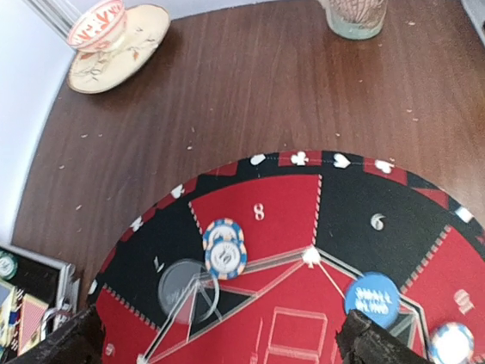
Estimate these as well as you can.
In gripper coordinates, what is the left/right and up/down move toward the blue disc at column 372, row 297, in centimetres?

Right 12.8 centimetres and down 8.7 centimetres.

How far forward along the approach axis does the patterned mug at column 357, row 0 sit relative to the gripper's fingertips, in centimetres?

24.0 centimetres.

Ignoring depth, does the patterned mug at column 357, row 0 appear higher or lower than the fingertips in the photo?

Higher.

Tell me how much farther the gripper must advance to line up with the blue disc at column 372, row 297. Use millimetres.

85 millimetres.

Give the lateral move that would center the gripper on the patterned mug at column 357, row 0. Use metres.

Right 0.145 metres.

